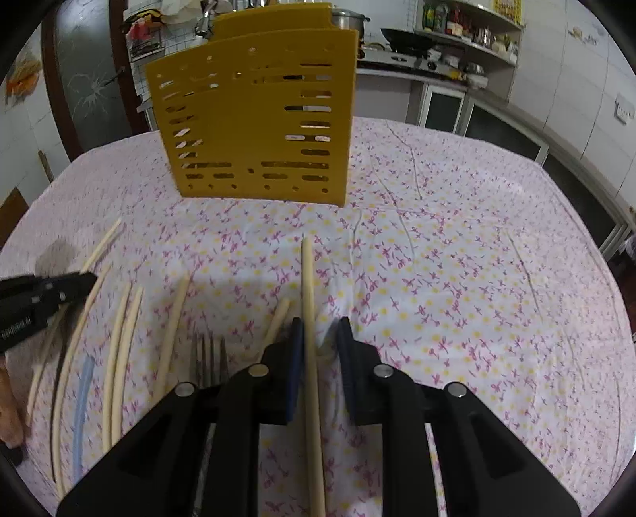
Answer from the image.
Measure the straight-line distance from point [405, 230] to the chopstick near [307, 278]. Measure in cm.
~8 cm.
Measure the straight-line distance from point [271, 246] to point [301, 466]. Measure in cm.
~13 cm.
Measure the straight-line distance from point [119, 318] to point [350, 182]. Measure in cm.
~21 cm.
Measure the straight-line distance from point [235, 179] to point [251, 345]. Measure in cm.
~13 cm.
So how far away from us is the chopstick near [307, 278] in this picture in cm?
~14 cm.
